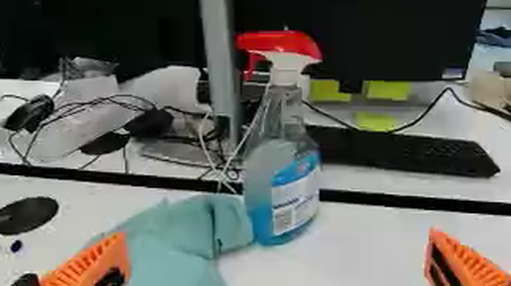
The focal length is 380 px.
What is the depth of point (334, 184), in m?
0.629
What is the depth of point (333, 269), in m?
0.467
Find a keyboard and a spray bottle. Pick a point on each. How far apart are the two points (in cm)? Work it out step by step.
Keyboard: at (344, 147), depth: about 68.6 cm
Spray bottle: at (280, 160), depth: about 44.7 cm
Gap across the image: about 12.2 cm
Depth gap = 68.6 - 44.7 = 23.9 cm
Straight-line distance = sqrt(gap across the image^2 + depth gap^2) = sqrt(12.2^2 + 23.9^2) = 26.8 cm
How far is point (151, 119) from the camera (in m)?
0.759
